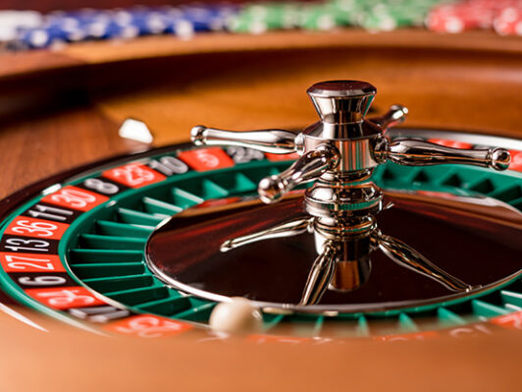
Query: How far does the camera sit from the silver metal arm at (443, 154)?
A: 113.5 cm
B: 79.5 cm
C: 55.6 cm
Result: C
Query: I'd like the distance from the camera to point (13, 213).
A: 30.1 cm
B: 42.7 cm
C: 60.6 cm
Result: C
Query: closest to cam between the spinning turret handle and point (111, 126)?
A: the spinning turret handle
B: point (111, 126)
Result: A
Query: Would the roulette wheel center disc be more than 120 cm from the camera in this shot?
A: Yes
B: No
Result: B
